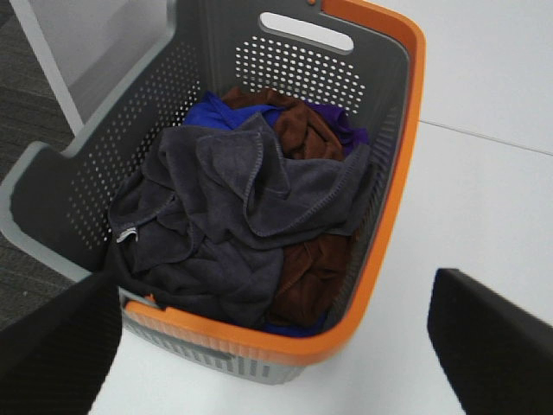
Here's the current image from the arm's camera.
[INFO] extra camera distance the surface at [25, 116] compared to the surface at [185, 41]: 1001 mm
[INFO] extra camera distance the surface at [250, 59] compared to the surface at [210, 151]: 127 mm
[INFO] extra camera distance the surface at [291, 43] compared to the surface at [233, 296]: 136 mm
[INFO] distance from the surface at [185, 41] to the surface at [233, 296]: 287 mm
